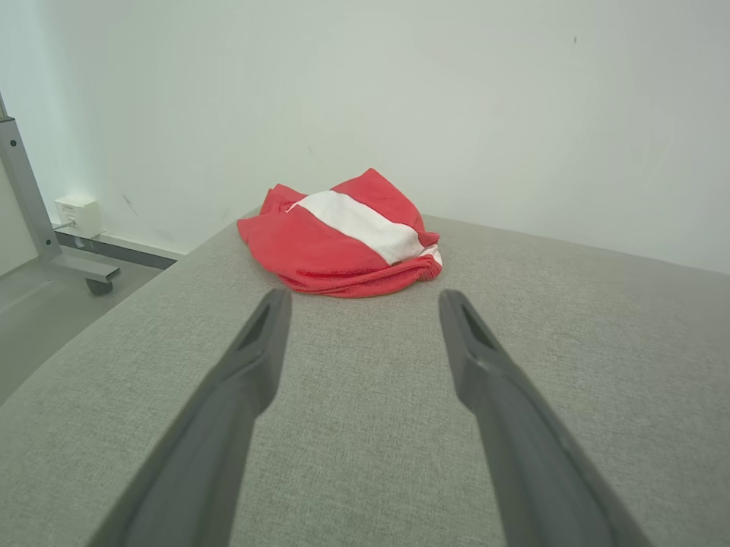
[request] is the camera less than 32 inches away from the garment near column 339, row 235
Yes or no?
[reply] yes
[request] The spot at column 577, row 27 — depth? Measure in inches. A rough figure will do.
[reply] 22 inches
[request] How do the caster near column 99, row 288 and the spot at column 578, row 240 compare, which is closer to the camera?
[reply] the spot at column 578, row 240
